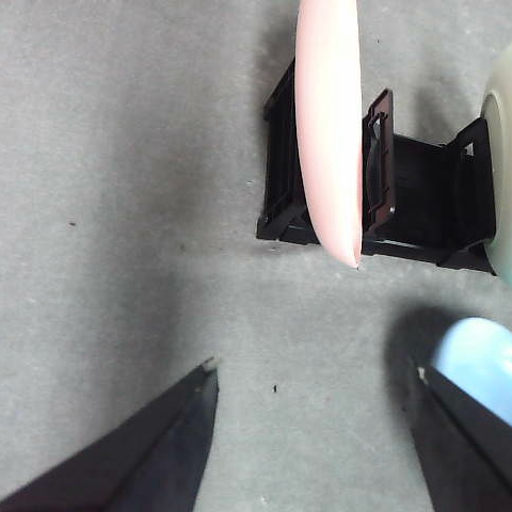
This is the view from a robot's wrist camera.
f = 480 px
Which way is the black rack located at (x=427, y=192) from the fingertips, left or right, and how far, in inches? It's 4.2in right.
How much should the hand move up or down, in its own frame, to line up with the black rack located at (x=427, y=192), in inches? The gripper should go 1.3in down.
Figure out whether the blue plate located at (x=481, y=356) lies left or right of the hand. That's right.
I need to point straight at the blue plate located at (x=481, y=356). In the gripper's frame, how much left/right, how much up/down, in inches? Go 5.4in right and 5.8in down.
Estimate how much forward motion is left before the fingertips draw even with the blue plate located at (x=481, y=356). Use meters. 0.243m forward.
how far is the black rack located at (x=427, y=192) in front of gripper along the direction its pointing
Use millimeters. Estimated 343mm.
